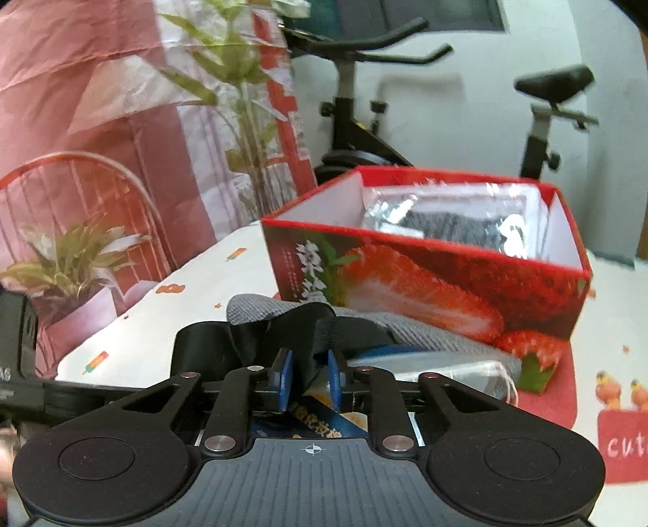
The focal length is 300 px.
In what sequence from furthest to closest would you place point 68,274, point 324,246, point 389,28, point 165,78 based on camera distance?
1. point 389,28
2. point 165,78
3. point 68,274
4. point 324,246

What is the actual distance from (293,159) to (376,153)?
0.866ft

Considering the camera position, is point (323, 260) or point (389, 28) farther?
point (389, 28)

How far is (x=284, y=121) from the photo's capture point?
2.376ft

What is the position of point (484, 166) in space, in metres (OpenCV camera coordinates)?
(0.622, -0.416, 0.903)

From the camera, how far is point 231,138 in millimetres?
604

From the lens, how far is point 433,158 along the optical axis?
1.00 meters

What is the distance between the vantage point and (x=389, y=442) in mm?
60

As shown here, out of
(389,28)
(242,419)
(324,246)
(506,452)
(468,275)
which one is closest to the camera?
(506,452)

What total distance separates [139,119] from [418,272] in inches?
20.38

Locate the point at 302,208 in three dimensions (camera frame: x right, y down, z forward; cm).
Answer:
(-1.1, -8.8, 35.3)

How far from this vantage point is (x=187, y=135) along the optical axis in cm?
51.2

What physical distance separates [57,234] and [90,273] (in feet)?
0.29

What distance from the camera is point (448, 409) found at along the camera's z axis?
7.2cm

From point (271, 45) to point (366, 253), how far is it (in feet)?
2.38

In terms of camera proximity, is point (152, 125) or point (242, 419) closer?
point (242, 419)

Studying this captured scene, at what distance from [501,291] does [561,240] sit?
122 millimetres

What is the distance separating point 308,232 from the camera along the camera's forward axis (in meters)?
0.27

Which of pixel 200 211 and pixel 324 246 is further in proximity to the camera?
pixel 200 211

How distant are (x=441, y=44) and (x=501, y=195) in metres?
0.87

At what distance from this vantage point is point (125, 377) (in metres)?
0.33

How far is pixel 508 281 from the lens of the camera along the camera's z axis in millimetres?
177

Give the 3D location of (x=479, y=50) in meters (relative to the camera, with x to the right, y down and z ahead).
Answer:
(0.569, -0.785, 0.674)
